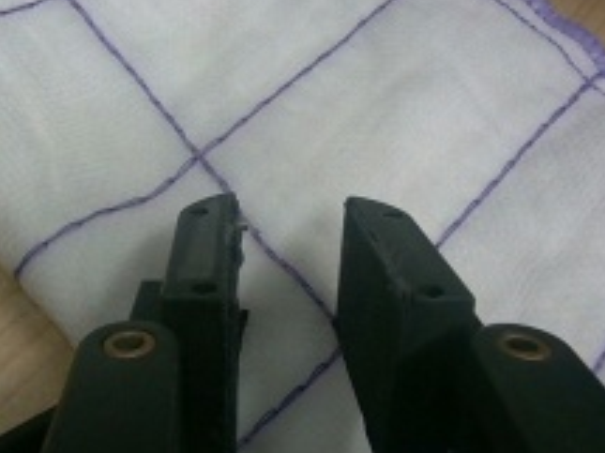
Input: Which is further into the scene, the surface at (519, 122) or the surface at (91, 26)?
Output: The surface at (519, 122).
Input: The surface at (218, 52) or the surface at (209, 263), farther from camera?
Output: The surface at (218, 52).
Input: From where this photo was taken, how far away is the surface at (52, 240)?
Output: 101 millimetres.
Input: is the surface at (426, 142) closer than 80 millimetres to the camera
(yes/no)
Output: No.
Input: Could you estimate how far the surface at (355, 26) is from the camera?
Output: 150 millimetres.
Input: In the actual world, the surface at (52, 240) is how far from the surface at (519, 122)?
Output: 107 millimetres.
